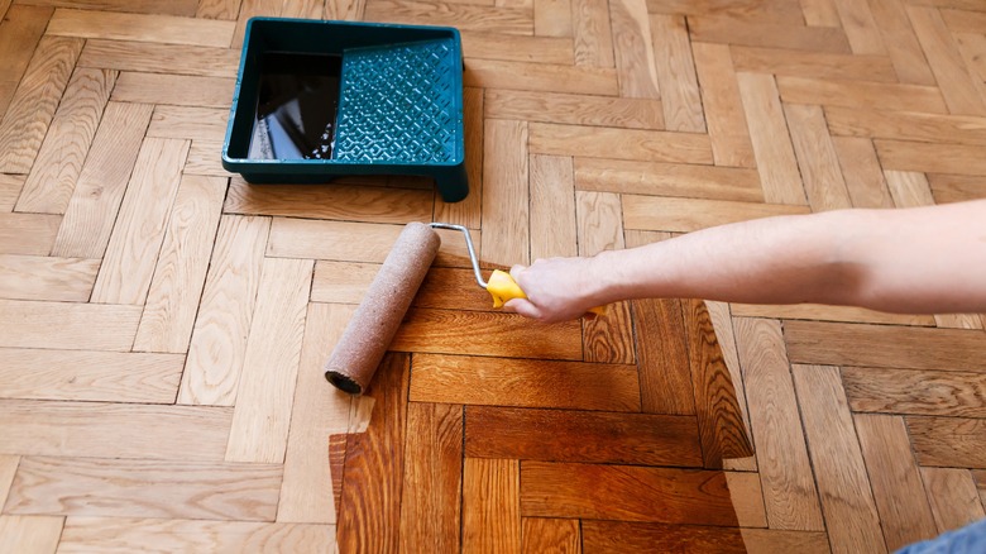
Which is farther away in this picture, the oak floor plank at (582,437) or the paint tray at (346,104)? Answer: paint tray
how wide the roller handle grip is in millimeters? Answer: 33
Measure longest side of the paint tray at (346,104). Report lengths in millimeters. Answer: 306
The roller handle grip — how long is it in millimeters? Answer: 134
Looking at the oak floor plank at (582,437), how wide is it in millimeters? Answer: 58
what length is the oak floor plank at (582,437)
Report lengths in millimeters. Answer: 268
